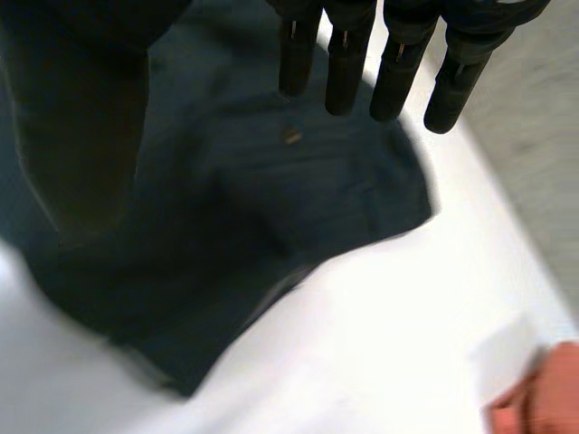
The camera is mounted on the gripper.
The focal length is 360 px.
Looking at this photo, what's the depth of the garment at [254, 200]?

31.0 cm

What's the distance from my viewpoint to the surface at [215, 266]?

26.3 cm

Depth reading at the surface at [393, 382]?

31.3 cm

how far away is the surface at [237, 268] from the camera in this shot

27.1 cm

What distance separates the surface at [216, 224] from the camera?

28.0 cm

